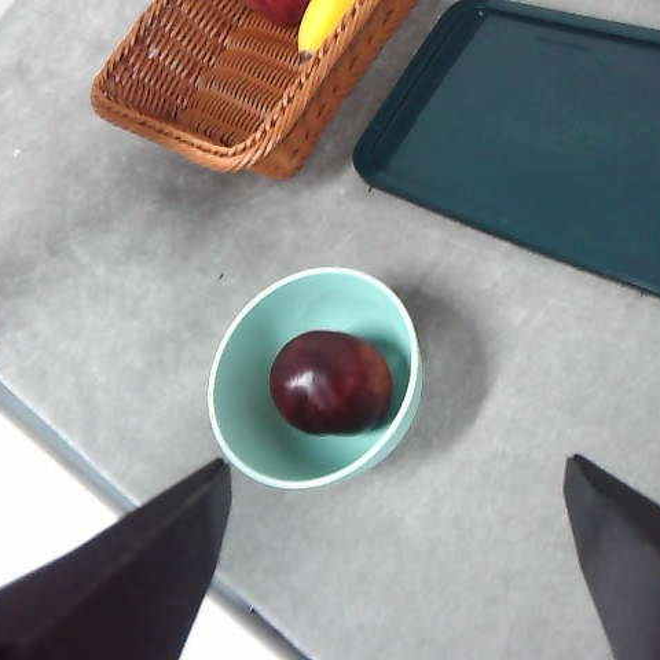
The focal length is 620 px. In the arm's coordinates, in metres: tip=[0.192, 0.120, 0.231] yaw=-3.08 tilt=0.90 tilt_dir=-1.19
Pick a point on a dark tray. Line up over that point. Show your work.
Dark tray: pixel (607, 145)
Where the gripper would land: (556, 576)
Gap right in the picture ≈ 0.058 m
Gap up in the picture ≈ 0.235 m
Picture right, in the arm's axes = (cos(yaw), sin(yaw)) = (cos(-3.08), sin(-3.08)) = (-0.998, -0.062)
Picture up, in the arm's axes = (-sin(yaw), cos(yaw)) = (0.062, -0.998)
Move = gap right * picture right + gap up * picture up = 0.058 * (-0.998, -0.062) + 0.235 * (0.062, -0.998) = (-0.043, -0.238) m
Goal = tip + move = (0.192, 0.120) + (-0.043, -0.238) = (0.149, -0.118) m
Length of the move = sqrt((-0.043)^2 + (-0.238)^2) = 0.242 m
Lined up already (within 0.02 m)? 0.242 >= 0.02, so no
